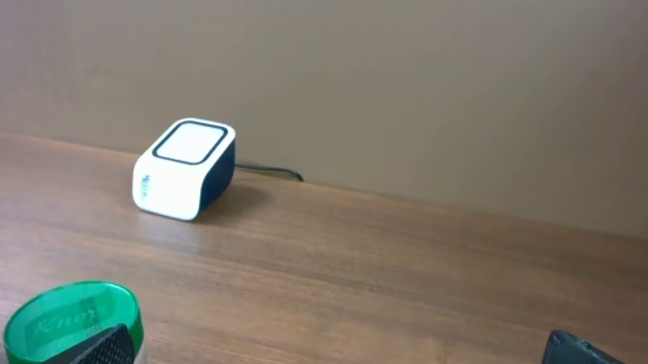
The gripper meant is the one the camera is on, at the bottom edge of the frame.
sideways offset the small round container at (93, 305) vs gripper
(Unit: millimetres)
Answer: Estimate: 139 millimetres to the left.
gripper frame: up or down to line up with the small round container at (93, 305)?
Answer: Move the gripper down.
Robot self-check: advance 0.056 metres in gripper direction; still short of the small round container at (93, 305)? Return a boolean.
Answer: True
